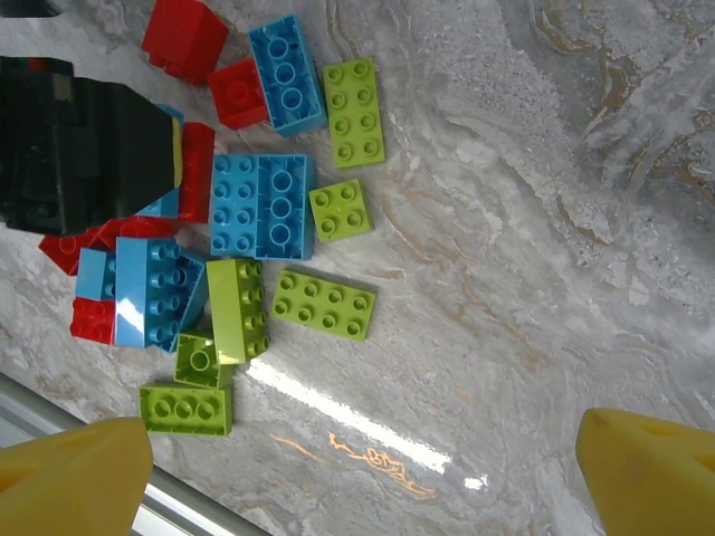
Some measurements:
The camera sees the small blue brick at [279, 45] at a depth of 0.27 metres.
The small blue brick at [279, 45] has a width of 0.03 metres.
A gripper closing on the long lime green brick at [351, 86] needs an opening of about 0.03 metres.
Straight-line distance, the small blue brick at [279, 45] to the long lime green brick at [351, 86]: 0.05 metres.
The estimated depth of the long lime green brick at [351, 86] from the camera is 0.27 metres.
